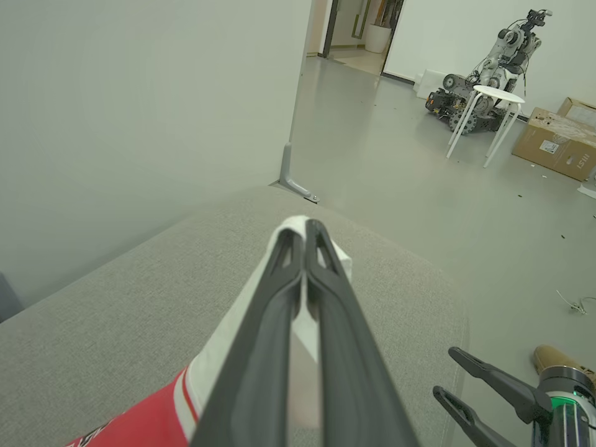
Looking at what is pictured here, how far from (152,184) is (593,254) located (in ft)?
6.283

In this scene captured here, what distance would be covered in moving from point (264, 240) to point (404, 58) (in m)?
3.841

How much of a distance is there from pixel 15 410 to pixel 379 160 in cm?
186.0

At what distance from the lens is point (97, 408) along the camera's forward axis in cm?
29.5

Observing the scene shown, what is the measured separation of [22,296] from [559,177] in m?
2.919

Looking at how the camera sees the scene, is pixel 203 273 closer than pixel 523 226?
Yes

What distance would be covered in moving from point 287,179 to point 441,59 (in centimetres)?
303.4

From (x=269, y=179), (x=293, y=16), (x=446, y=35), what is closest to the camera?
(x=293, y=16)

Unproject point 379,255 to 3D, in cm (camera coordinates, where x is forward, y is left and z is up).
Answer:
(58.2, -15.6, -6.0)

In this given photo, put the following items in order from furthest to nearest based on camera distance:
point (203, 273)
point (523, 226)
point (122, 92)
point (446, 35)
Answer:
1. point (446, 35)
2. point (523, 226)
3. point (122, 92)
4. point (203, 273)

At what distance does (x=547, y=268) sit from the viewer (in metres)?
1.269

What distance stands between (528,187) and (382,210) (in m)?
1.169

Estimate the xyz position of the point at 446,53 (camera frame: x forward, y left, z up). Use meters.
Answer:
(3.205, -1.608, 1.846)

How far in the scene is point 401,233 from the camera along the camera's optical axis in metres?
1.303

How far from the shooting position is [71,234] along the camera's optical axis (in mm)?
642

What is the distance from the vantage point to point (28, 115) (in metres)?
0.476

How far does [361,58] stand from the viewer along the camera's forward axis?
441.2 cm

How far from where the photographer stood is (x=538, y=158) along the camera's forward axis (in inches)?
88.87

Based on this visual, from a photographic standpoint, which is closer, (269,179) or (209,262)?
(209,262)

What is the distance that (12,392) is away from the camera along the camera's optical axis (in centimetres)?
29.1

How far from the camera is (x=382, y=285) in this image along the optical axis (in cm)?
51.8

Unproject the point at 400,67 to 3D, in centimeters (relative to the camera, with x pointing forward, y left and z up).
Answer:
(360.7, -124.7, 189.8)

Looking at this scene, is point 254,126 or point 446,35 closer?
point 254,126
